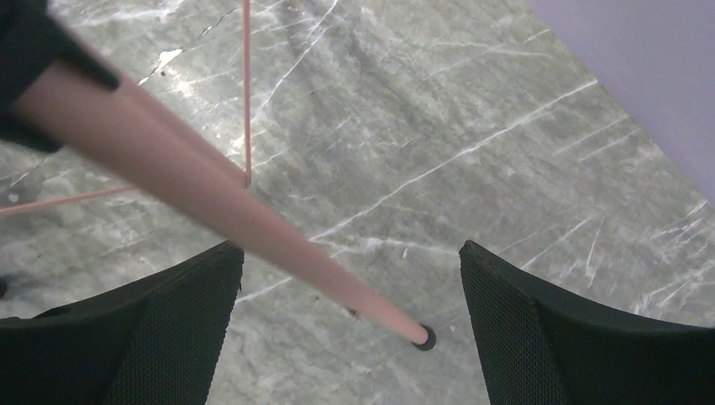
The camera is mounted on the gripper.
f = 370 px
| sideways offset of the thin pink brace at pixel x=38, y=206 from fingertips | Left 25 centimeters |
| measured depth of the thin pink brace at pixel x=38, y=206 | 28 centimeters |
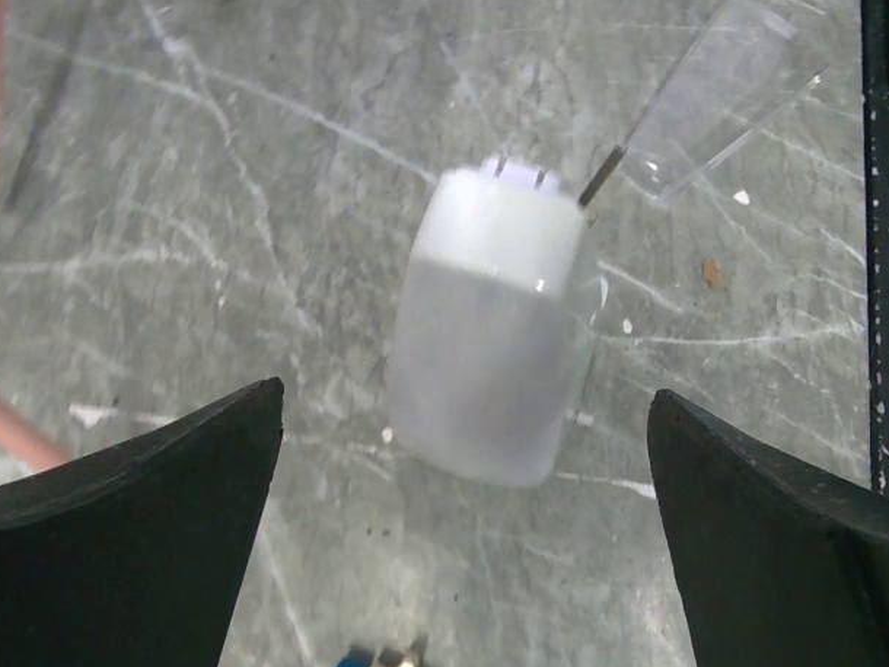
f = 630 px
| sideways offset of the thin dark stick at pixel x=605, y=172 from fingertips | Right 7 centimeters |
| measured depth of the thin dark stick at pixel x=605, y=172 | 37 centimeters |
